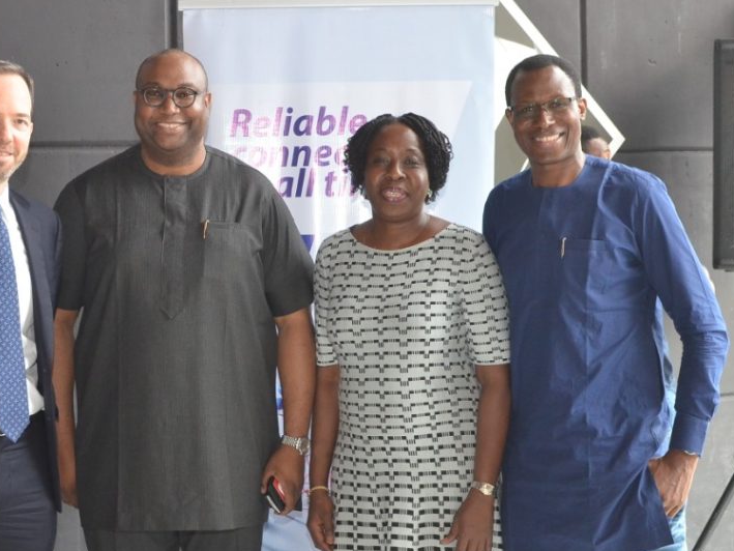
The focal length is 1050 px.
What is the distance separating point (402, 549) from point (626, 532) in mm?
477

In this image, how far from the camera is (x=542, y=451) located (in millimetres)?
2265

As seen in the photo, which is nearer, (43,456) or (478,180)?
(43,456)

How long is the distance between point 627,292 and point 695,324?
15 cm

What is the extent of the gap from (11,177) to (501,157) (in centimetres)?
175

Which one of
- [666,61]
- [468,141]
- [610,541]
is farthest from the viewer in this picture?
[666,61]

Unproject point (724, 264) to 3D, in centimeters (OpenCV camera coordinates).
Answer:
(124, -4, 372)

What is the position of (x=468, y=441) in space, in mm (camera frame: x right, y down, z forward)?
(217, 356, 2250)

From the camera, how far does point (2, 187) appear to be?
234 cm

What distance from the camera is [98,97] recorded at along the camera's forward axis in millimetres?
3408

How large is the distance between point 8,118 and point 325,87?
129cm

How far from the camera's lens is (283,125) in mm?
3343

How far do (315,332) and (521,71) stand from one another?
29.8 inches

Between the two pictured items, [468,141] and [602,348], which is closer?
[602,348]

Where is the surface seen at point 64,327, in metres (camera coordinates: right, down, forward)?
(-0.71, 0.12, 2.44)

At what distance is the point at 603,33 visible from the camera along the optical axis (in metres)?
4.08

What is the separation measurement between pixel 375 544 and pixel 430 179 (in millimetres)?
823

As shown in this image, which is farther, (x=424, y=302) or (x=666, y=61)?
(x=666, y=61)

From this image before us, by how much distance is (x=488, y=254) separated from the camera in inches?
90.7

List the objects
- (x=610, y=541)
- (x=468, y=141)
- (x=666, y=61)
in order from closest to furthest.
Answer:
1. (x=610, y=541)
2. (x=468, y=141)
3. (x=666, y=61)

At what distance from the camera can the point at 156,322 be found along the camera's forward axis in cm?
233

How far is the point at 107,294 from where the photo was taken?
2349 mm

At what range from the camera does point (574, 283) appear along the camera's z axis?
2260mm
